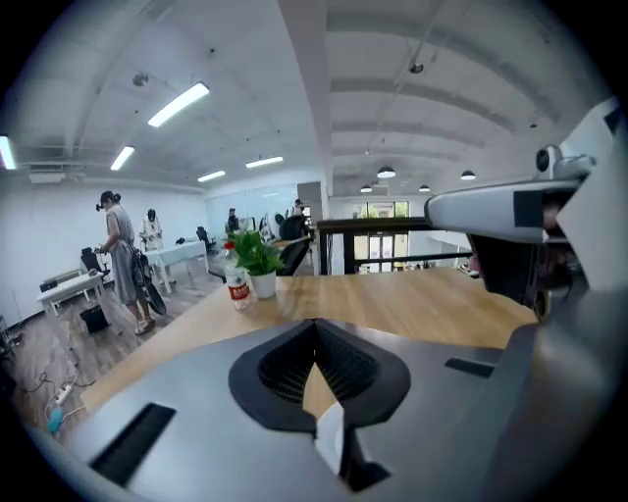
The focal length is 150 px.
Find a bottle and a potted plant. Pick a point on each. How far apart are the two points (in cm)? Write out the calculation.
Bottle: at (234, 275), depth ≈ 43.2 cm
Potted plant: at (260, 259), depth ≈ 48.7 cm
Gap in the image plane ≈ 8.5 cm
Depth gap = 48.7 - 43.2 = 5.5 cm
Total distance = √(gap in the image plane² + depth gap²) = √(8.5² + 5.5²) = 10.1 cm
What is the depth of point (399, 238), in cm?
690.1
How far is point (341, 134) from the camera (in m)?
3.689
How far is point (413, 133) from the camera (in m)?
3.278
